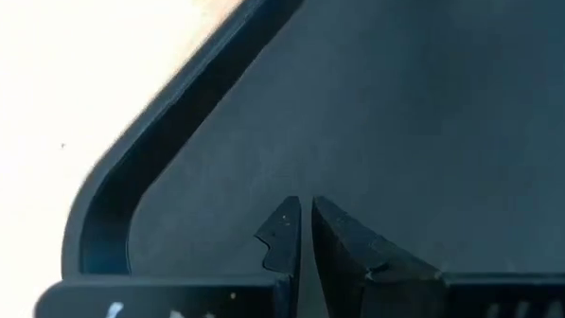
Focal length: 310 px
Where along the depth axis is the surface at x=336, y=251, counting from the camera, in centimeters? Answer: 7.3
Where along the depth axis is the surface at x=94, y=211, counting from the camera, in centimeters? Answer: 15.5
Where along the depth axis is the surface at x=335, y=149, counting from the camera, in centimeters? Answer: 17.1
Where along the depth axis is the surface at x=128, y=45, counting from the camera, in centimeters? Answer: 18.8
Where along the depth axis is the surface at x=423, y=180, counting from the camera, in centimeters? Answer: 16.8
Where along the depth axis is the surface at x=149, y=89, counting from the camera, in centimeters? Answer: 18.1
